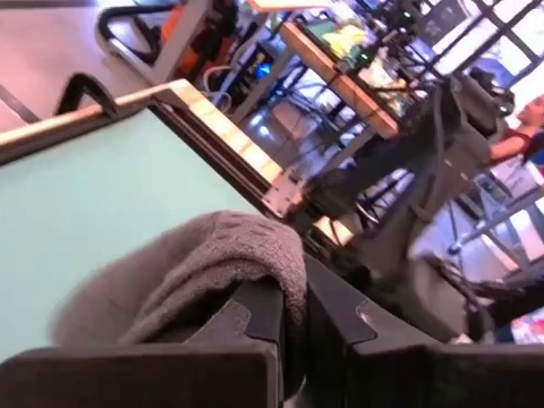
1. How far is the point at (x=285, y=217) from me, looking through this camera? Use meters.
Approx. 0.740 m
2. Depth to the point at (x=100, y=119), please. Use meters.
Approx. 0.583 m
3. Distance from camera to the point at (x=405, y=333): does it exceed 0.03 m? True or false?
True
